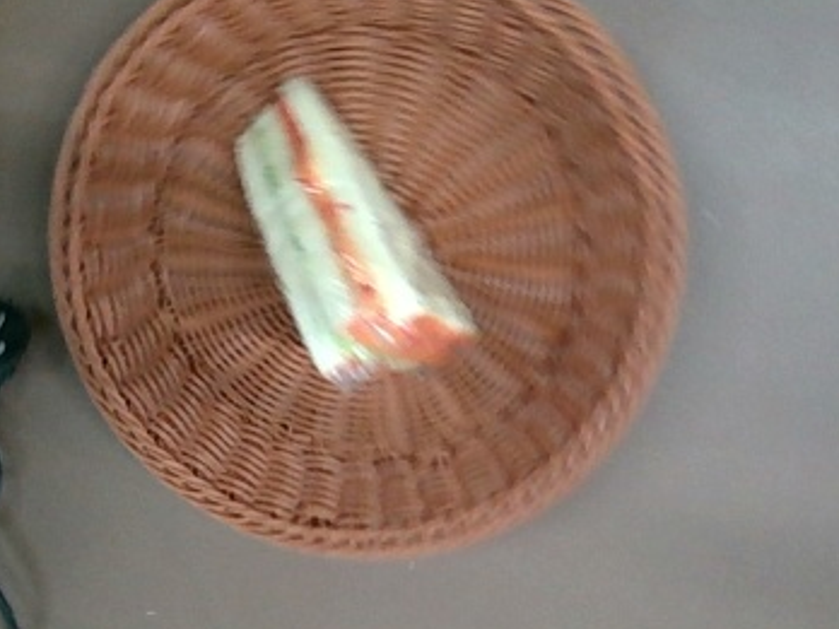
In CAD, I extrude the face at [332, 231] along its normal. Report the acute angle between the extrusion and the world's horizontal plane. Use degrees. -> 46°
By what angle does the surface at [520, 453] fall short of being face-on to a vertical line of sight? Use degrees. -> 56°
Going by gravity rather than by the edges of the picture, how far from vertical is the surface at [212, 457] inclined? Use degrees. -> 31°
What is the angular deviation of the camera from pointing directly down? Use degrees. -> 12°
